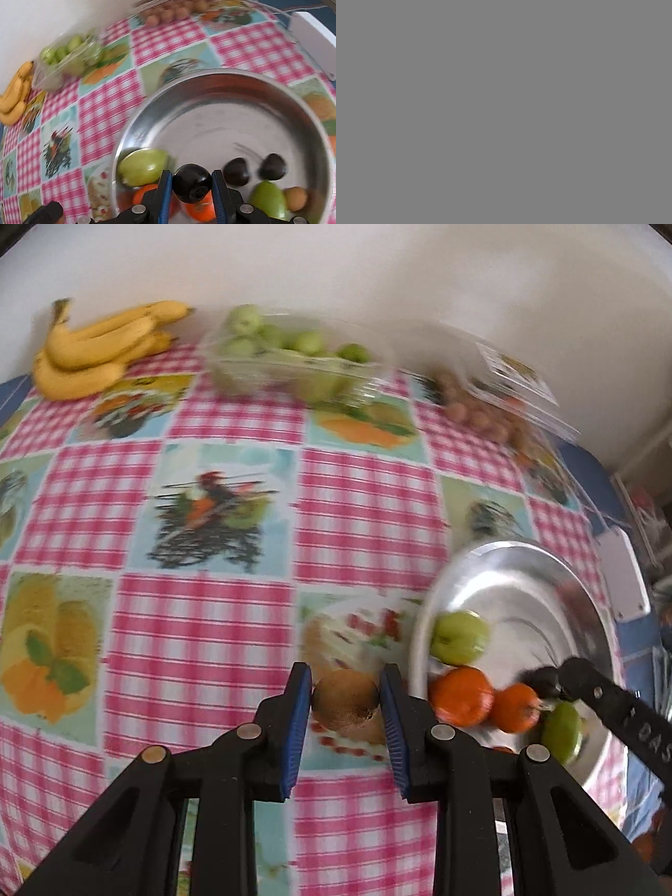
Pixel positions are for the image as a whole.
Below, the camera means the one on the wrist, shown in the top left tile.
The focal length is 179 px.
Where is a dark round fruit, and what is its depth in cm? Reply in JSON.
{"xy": [192, 186], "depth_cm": 10.8}
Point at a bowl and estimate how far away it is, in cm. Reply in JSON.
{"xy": [220, 84], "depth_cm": 19.9}
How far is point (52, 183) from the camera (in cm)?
22.6
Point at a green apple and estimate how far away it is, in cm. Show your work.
Position in the image: (144, 167)
Edge pixels: (138, 149), (147, 184)
Size in the image = √((147 - 138)² + (184 - 149)²) = 36 px
True size ≈ 3.6 cm
Depth = focal length × true size / size in the image = 179 × 3.6 / 36 = 17.9 cm
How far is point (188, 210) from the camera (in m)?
0.15
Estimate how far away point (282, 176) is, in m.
0.15
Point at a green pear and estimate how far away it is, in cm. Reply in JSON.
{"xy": [268, 199], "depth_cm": 13.8}
